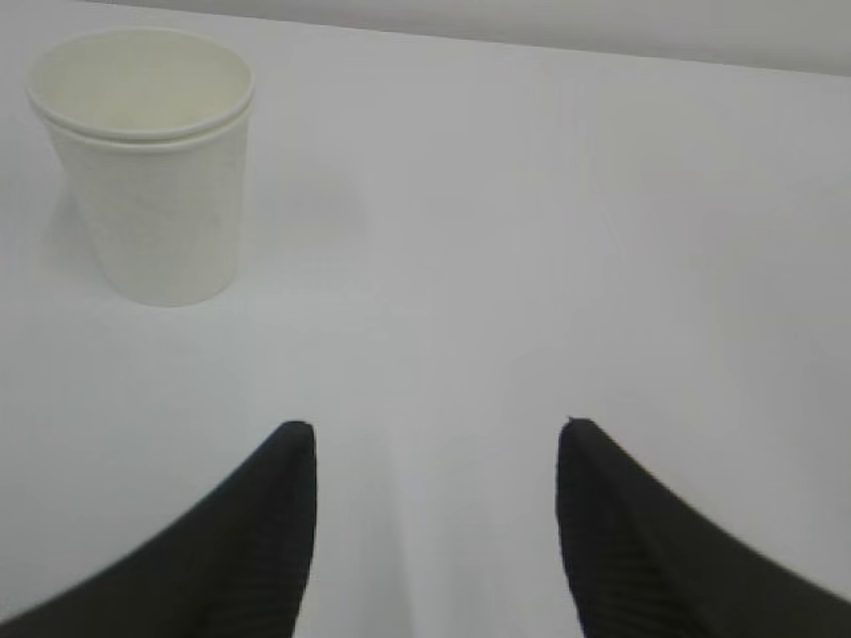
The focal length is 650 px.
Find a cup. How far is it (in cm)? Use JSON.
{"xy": [148, 158], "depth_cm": 20.4}
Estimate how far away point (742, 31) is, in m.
0.542
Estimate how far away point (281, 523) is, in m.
0.095
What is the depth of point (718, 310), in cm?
31.2
